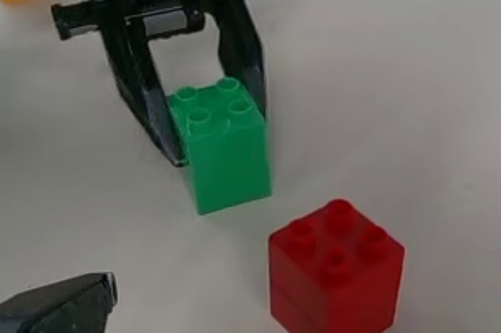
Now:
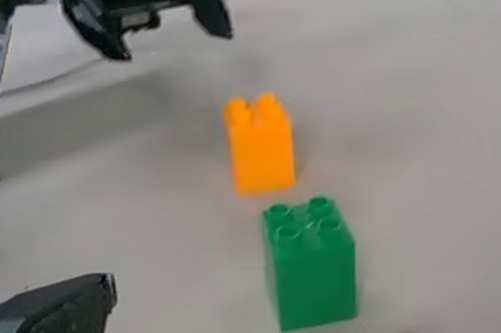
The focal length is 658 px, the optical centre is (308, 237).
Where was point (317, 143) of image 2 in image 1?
hidden
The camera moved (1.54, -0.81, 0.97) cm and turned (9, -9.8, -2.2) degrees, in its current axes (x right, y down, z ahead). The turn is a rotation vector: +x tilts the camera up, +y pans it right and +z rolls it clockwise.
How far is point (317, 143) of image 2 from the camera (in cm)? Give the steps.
Match in image 1: hidden, so can't triangulate
Depth ≈ 38.5 cm
